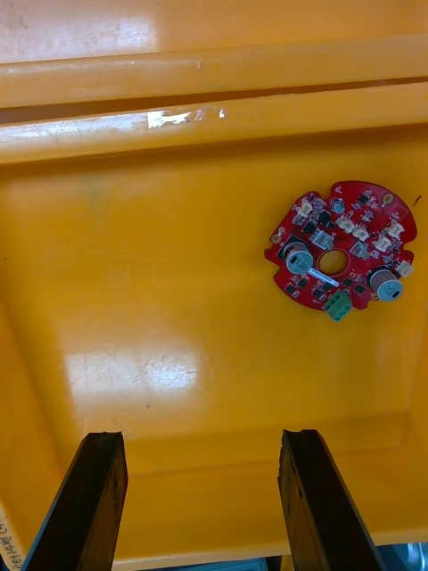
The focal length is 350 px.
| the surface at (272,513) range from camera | 27.3 cm |
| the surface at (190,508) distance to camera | 28.0 cm |
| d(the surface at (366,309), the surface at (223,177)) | 14.1 cm |
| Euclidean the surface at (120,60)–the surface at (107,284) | 14.0 cm |
